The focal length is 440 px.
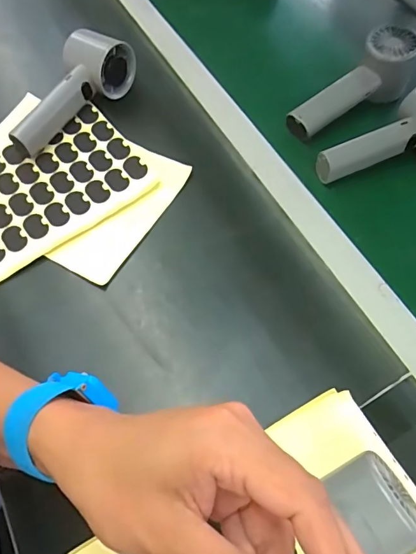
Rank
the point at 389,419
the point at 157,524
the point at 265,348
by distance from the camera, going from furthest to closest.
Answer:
the point at 265,348 > the point at 389,419 > the point at 157,524

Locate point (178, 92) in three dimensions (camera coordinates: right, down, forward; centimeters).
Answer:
(-3.3, -20.6, 49.2)

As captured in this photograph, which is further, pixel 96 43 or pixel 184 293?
pixel 96 43

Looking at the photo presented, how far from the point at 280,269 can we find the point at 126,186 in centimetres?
17.0

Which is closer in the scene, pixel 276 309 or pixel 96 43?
pixel 276 309

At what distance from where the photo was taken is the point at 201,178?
0.434 metres

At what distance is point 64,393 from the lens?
0.752ft

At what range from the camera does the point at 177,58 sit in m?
0.524

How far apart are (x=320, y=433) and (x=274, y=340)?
0.082m

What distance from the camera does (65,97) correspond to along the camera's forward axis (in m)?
0.458

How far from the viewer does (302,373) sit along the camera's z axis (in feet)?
1.138

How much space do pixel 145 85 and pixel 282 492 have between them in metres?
0.466

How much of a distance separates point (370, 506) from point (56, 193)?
368 mm

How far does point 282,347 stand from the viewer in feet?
1.179

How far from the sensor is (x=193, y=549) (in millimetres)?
156

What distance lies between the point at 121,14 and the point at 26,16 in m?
0.121

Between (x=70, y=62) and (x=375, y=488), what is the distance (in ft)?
1.574

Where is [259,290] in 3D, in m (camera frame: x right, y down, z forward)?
(0.045, 0.012, 0.379)

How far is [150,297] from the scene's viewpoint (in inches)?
15.01

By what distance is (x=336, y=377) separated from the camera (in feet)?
1.115

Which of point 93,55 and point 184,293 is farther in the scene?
point 93,55

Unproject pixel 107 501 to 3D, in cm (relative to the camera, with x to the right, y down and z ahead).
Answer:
(-3.9, 8.7, 17.0)

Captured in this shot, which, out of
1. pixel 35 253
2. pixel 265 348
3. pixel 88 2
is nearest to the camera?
pixel 265 348
